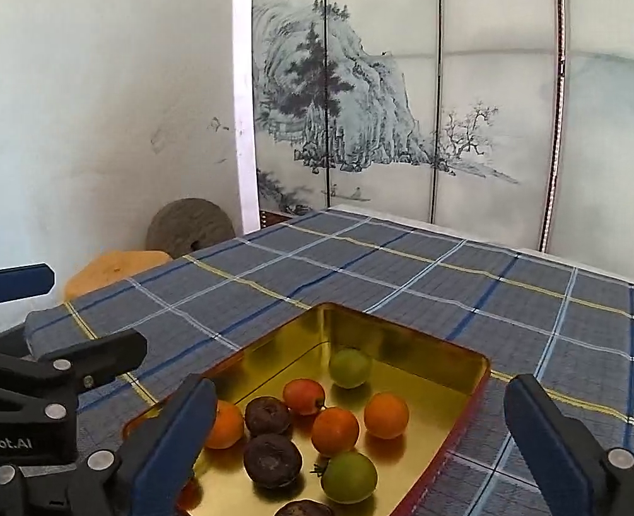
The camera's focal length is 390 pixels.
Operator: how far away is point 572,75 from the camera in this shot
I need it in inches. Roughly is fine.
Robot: 27 in
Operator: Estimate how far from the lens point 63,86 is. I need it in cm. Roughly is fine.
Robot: 123 cm
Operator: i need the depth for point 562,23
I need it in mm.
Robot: 663 mm
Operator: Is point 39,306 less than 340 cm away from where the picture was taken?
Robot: yes
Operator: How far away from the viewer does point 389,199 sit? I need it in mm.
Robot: 1435 mm
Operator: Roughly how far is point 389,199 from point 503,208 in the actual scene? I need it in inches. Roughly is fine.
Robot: 20 in
